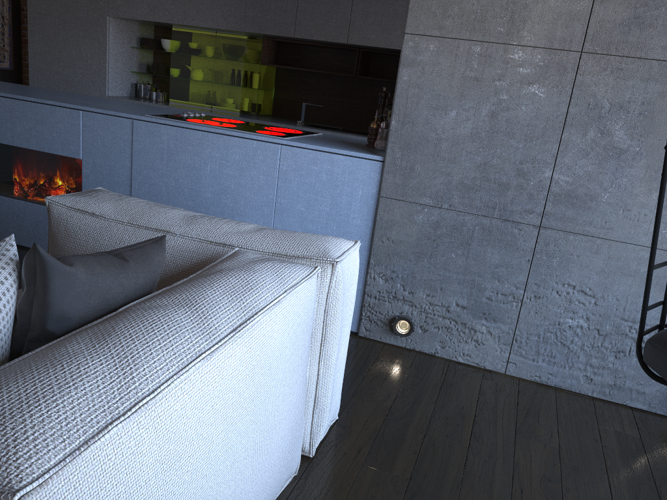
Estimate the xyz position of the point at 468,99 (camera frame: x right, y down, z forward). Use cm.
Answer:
(54, -61, 230)

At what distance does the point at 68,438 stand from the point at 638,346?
1.21m

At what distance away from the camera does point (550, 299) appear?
7.80ft

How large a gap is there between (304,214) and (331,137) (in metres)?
0.56

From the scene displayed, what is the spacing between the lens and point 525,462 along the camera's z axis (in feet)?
6.31

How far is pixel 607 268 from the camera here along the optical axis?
2.28 meters

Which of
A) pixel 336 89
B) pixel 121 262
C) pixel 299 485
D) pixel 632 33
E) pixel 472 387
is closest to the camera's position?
pixel 121 262

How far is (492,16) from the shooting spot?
2.20 meters

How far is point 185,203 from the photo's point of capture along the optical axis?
2.85m

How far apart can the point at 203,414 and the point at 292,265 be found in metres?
0.57

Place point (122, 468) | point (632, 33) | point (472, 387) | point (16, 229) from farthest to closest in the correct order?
point (16, 229) → point (472, 387) → point (632, 33) → point (122, 468)

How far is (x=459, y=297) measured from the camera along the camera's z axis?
2500mm

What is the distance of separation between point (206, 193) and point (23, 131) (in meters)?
1.12

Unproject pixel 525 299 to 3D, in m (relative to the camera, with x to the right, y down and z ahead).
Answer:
(0.80, 0.19, 2.41)

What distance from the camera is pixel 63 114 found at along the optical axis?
296 centimetres

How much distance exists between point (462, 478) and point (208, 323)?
1.09 meters

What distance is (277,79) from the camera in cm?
569

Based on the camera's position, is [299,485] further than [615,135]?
No

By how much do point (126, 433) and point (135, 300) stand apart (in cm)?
50

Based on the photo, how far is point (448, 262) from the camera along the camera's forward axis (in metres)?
2.48

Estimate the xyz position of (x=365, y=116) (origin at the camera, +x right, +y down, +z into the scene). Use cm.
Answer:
(31, -131, 549)

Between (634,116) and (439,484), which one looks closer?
(439,484)

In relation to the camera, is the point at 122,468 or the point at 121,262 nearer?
the point at 122,468
